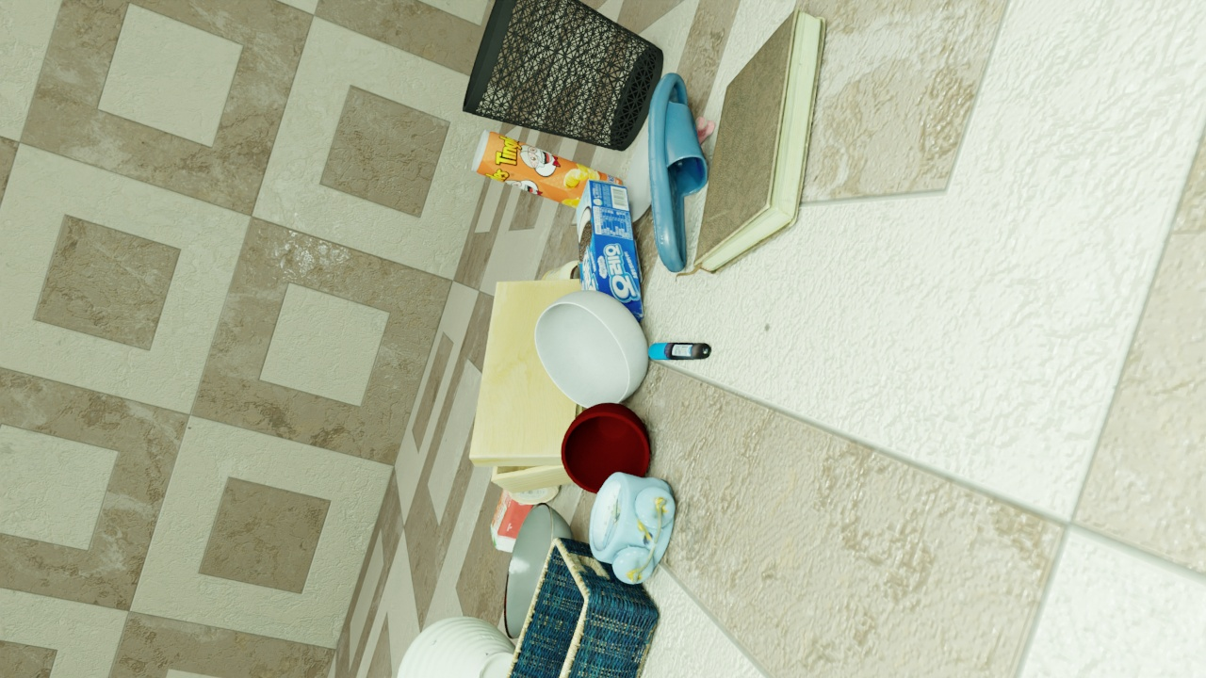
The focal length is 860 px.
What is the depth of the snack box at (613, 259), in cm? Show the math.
Edge pixels: (624, 186), (636, 319)
True size across the view: about 16.4 cm
Apparent size = sqrt((636 - 624)^2 + (319 - 186)^2) = 134 px
Depth = focal length * true size / apparent size = 860 * 16.4 / 134 = 105.3 cm
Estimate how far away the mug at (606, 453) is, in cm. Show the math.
Edge pixels: (561, 448), (651, 448)
True size across the view: about 9.2 cm
Apparent size = 651 - 561 = 90 px
Depth = focal length * true size / apparent size = 860 * 9.2 / 90 = 87.9 cm
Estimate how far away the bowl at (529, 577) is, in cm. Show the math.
Edge pixels: (565, 521), (505, 632)
True size across the view: about 14.1 cm
Apparent size = sqrt((565 - 505)^2 + (632 - 521)^2) = 126 px
Depth = focal length * true size / apparent size = 860 * 14.1 / 126 = 96.2 cm
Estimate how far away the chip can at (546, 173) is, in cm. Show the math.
Edge pixels: (483, 133), (621, 184)
True size across the view: about 21.3 cm
Apparent size = sqrt((621 - 483)^2 + (184 - 133)^2) = 147 px
Depth = focal length * true size / apparent size = 860 * 21.3 / 147 = 124.6 cm
